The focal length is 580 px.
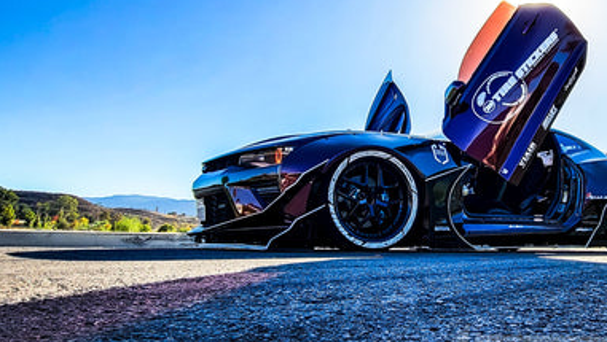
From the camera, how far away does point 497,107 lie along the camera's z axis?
18.7 feet

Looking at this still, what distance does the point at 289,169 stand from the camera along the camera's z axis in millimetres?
5059

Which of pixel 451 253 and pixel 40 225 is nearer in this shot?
pixel 451 253

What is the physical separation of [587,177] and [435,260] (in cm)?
374

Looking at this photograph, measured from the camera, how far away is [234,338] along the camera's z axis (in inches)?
50.7

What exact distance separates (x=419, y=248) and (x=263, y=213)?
180 centimetres

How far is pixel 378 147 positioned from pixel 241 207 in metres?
1.35

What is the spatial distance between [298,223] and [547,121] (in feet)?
9.65

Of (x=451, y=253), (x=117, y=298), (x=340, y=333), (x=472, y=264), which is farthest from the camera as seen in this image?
(x=451, y=253)

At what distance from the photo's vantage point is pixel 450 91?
575 centimetres

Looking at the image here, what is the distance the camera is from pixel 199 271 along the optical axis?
2.75 metres

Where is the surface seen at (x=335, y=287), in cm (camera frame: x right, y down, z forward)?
(12, 43, 214)

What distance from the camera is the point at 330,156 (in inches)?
202

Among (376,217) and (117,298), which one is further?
(376,217)

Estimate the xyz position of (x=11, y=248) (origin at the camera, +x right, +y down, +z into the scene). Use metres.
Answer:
(-2.61, 0.70, 5.49)

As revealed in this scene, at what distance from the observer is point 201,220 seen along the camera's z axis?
19.3ft

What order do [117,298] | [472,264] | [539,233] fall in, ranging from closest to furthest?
[117,298] < [472,264] < [539,233]

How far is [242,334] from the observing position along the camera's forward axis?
4.33 feet

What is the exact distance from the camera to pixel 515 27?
5643mm

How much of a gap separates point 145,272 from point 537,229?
183 inches

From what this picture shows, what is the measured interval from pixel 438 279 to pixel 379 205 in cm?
299

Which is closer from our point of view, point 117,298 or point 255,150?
point 117,298

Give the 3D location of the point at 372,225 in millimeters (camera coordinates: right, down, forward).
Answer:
(647, 506, 5426)
